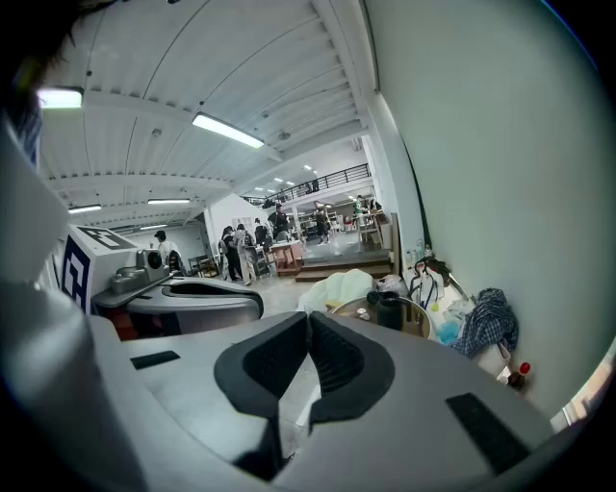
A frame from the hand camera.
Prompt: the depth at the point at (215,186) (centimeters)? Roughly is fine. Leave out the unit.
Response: 345

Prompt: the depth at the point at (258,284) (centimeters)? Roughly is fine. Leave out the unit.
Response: 317

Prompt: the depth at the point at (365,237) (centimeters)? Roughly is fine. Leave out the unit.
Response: 357

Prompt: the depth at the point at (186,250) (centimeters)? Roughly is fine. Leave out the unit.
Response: 477

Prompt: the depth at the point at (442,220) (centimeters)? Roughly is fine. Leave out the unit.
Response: 88

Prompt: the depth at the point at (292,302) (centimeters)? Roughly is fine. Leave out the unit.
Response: 214

